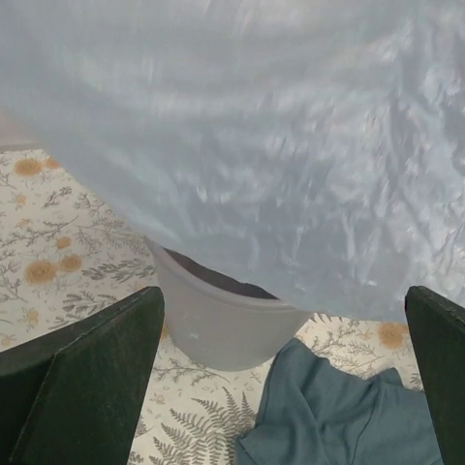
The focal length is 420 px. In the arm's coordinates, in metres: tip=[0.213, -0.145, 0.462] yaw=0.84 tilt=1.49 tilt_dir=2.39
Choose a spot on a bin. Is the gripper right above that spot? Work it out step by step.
Bin: at (221, 325)
Going straight down, the gripper lands at: (197, 456)
Offset right in the picture ≈ -0.002 m
Offset up in the picture ≈ 0.092 m
Picture right, in the arm's axes = (cos(yaw), sin(yaw)) = (cos(0.84), sin(0.84)) = (0.667, 0.745)
Picture up, in the arm's axes = (-sin(yaw), cos(yaw)) = (-0.745, 0.667)
Move = offset right × picture right + offset up × picture up = -0.002 × (0.667, 0.745) + 0.092 × (-0.745, 0.667) = (-0.070, 0.060) m
Target = tip + move = (0.213, -0.145) + (-0.070, 0.060) = (0.143, -0.085) m
Distance to move = √((-0.070)² + 0.060²) = 0.092 m
Lined up (within 0.02 m)? 0.092 ≥ 0.02, so no
